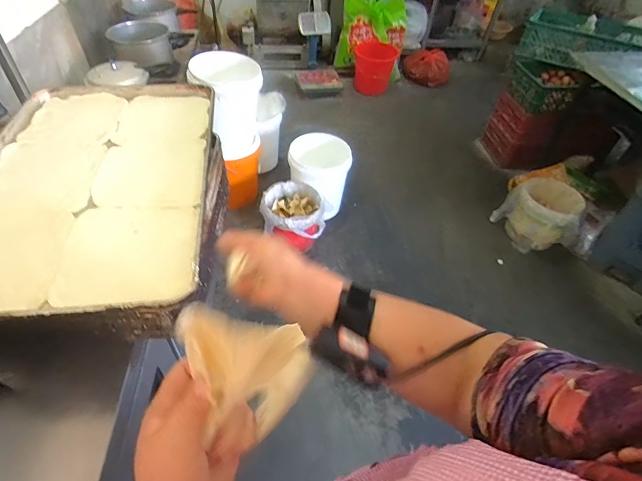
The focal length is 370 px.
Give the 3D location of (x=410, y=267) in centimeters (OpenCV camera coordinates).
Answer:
(41.7, 12.3, 179.1)

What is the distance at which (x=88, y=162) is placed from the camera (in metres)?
0.66

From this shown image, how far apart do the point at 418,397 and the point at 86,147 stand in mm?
713

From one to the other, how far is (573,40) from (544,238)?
1.08 metres

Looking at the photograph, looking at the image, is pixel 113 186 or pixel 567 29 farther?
pixel 567 29

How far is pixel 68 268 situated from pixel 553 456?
0.57m

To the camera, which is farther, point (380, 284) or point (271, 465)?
point (380, 284)

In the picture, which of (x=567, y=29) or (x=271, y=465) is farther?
(x=567, y=29)

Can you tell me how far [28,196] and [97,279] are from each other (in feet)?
0.77

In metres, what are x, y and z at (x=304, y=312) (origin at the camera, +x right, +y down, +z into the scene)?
(-0.019, 0.073, 0.388)

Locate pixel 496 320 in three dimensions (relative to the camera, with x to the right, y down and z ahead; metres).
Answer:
(0.814, 0.367, 1.821)

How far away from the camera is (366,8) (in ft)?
8.18

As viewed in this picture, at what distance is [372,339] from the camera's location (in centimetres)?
37.3

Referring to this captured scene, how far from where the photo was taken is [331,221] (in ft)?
6.04

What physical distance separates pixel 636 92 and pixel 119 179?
1.98 metres

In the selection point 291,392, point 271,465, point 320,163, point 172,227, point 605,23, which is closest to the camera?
point 291,392

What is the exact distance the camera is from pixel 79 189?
60.7cm

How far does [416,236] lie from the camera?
2118mm

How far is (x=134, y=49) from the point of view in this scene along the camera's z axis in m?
1.85

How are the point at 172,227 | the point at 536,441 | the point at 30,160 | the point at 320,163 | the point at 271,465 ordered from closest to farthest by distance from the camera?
the point at 536,441, the point at 172,227, the point at 30,160, the point at 271,465, the point at 320,163

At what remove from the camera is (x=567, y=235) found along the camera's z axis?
6.059 ft

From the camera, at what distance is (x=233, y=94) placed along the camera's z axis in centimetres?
150.5

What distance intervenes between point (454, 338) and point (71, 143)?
29.34 inches
